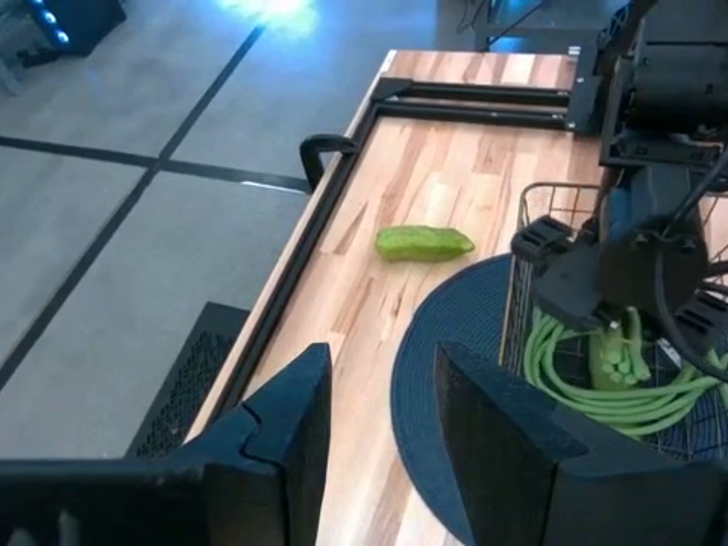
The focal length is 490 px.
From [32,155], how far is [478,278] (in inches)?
107.07

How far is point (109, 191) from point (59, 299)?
58.6 centimetres

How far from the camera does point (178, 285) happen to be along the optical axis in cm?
181.2

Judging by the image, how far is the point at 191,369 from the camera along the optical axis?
943 mm

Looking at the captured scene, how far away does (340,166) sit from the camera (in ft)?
2.586

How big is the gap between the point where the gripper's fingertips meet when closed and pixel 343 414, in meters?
0.482

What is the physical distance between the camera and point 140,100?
2611mm

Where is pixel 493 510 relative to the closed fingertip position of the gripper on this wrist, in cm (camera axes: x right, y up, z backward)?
(1.6, -1.7, 3.3)

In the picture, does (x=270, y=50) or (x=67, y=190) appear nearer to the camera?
(x=67, y=190)

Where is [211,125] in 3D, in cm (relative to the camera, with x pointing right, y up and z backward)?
(-75.0, 72.5, -237.1)

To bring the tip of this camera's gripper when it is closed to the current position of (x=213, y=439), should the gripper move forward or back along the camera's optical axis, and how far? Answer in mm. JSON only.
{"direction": "back", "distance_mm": 47}

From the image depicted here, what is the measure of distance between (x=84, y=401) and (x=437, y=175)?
1.466m

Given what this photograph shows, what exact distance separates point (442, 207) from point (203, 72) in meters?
2.407

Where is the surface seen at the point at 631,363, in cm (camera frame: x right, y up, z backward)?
(23.4, -7.9, -44.3)

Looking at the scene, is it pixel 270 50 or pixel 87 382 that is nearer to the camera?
pixel 87 382

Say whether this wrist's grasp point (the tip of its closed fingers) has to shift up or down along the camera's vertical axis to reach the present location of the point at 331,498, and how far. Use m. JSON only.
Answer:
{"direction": "down", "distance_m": 0.220}

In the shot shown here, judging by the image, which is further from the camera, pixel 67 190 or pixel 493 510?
pixel 67 190

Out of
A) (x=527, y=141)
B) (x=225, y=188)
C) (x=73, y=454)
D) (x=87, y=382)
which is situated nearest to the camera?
(x=527, y=141)

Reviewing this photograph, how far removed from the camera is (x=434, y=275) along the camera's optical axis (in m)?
0.658

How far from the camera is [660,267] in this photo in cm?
30.8

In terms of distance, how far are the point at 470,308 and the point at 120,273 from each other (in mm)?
1687

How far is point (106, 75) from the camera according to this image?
283.7 cm

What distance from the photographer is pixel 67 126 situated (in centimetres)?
258.5

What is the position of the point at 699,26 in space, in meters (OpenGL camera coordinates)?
(0.205, 0.151, -0.311)

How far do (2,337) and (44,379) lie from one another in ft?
1.095

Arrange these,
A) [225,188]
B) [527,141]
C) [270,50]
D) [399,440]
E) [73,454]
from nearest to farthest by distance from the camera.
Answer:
[399,440] < [527,141] < [73,454] < [225,188] < [270,50]

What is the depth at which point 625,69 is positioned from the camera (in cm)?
32.8
